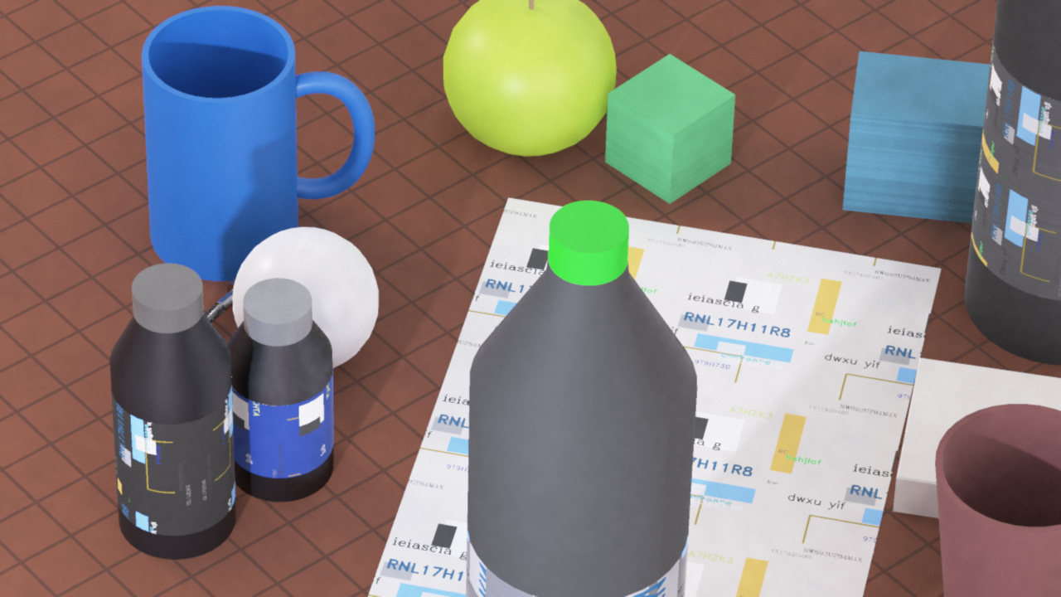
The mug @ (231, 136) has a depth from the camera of 208 cm.
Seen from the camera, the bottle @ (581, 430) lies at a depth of 172 cm.
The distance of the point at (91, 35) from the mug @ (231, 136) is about 22 cm.
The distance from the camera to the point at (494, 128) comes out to 218 cm.
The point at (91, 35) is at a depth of 228 cm.
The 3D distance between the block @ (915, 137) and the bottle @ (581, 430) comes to 48 cm.
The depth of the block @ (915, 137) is 215 cm.
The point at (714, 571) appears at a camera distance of 201 cm.
